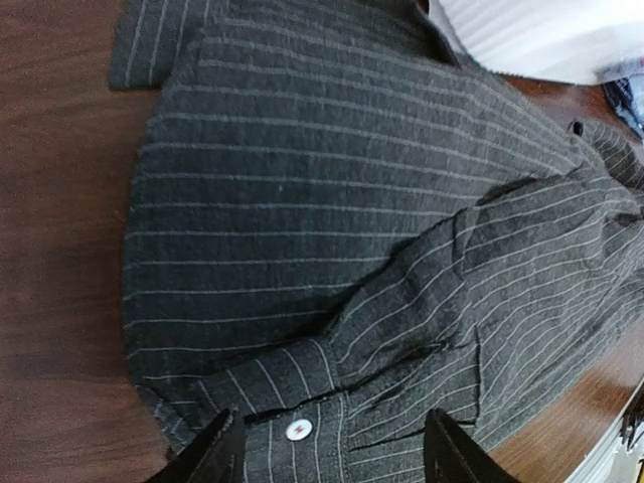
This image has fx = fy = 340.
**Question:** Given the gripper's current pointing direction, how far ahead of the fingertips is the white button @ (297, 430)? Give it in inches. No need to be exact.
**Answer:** Close to 1 in.

